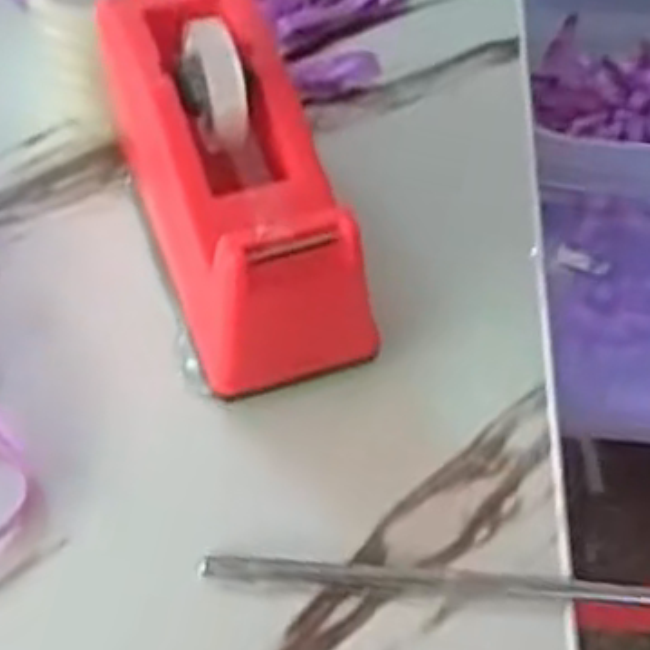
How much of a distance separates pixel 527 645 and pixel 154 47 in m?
0.237

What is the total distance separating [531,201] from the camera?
1.520ft

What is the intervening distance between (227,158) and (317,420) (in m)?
0.095

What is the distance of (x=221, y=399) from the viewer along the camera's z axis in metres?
0.399

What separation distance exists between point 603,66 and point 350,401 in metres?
0.573

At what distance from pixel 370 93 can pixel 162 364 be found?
16.3cm

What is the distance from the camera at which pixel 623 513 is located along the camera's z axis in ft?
3.824

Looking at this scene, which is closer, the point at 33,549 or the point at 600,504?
the point at 33,549

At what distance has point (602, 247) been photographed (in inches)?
29.73

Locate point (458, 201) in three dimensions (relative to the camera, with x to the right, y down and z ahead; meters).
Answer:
(0.054, -0.049, 0.468)

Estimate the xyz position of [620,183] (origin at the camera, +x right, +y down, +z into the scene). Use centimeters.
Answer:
(13.9, -6.7, 55.3)

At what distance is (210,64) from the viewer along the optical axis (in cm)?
39.8

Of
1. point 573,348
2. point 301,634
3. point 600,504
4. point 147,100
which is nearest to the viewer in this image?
point 301,634

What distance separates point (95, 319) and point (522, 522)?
0.165 m

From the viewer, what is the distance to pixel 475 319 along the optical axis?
17.00 inches

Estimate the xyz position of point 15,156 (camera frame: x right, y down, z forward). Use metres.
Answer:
(-0.127, -0.069, 0.472)

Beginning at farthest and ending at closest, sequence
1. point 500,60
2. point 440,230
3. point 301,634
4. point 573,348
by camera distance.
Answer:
point 573,348 → point 500,60 → point 440,230 → point 301,634

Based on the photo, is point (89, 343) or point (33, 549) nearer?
point (33, 549)

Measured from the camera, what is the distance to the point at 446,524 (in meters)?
0.378

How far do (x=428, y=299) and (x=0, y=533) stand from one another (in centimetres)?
17.6

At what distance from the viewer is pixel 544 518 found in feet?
1.246

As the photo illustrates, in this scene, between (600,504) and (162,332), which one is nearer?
(162,332)

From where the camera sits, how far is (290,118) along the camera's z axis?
405mm
